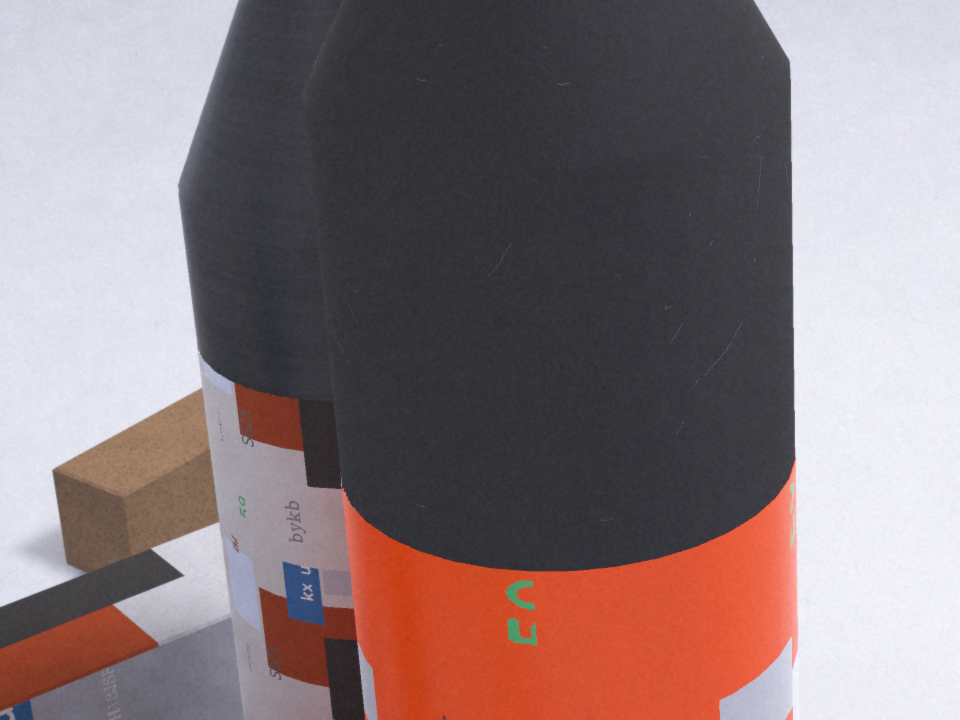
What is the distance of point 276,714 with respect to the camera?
0.58 meters

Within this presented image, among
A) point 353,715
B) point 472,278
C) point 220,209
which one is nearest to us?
point 472,278

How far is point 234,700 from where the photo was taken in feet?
2.24

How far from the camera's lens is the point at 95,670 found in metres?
0.65

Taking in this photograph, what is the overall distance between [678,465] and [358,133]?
0.08 metres

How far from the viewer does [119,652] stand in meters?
0.66

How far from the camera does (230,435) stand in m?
0.56

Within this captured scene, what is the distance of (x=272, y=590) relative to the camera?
564 millimetres

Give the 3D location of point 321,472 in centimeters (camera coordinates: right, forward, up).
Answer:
(-3.4, 54.3, -2.4)

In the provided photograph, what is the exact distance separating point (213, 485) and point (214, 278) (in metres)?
0.24

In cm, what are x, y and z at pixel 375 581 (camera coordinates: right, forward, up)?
(-2.0, 48.3, -4.2)

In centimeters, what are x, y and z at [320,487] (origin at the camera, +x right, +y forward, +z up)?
(-3.4, 54.5, -2.7)

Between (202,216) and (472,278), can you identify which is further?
(202,216)

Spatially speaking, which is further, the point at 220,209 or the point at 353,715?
the point at 353,715

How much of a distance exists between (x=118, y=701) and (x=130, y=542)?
3.89 inches

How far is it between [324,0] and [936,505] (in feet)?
1.09

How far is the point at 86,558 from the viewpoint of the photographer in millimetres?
770

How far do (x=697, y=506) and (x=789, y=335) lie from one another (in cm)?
3.8

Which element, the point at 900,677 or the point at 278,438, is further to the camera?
the point at 900,677

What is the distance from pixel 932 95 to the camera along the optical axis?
1.09 meters

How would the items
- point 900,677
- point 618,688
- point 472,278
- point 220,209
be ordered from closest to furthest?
point 472,278
point 618,688
point 220,209
point 900,677

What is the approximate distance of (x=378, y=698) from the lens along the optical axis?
0.50 meters

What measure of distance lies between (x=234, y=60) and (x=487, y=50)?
0.380ft
